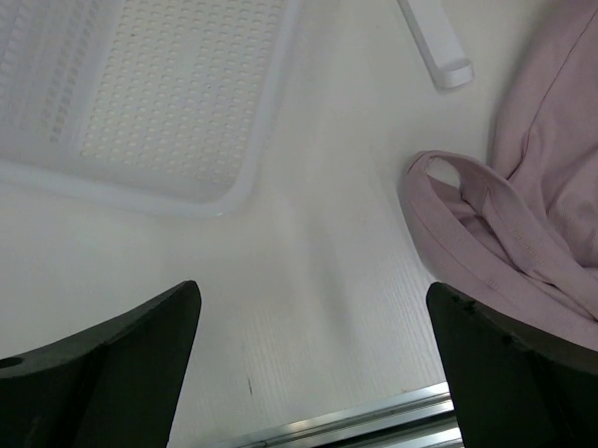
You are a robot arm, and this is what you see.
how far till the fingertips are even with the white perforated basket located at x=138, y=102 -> 28.4 centimeters
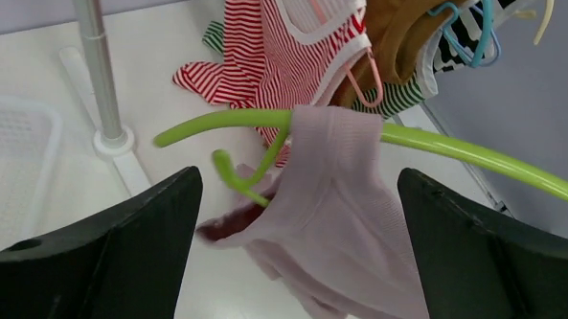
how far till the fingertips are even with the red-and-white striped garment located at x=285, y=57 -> 32.2 centimeters
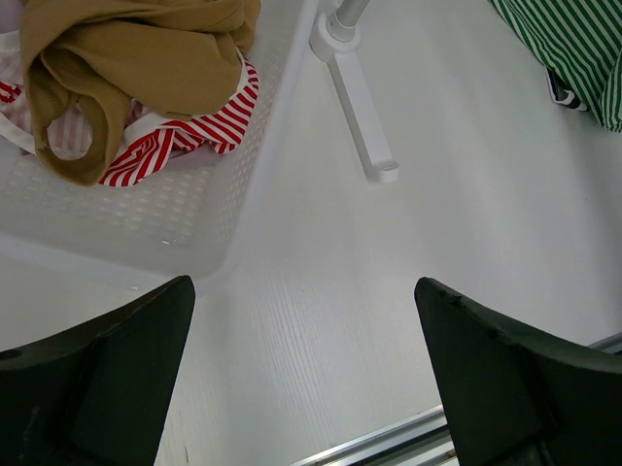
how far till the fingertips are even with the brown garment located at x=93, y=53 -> 18.0 centimeters
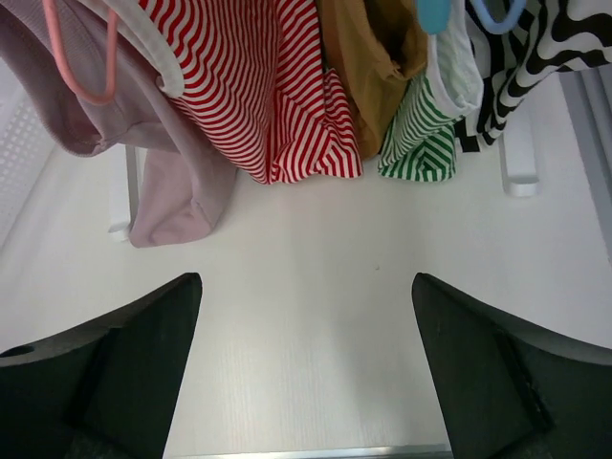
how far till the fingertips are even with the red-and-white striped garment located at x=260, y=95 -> 24.3 centimeters
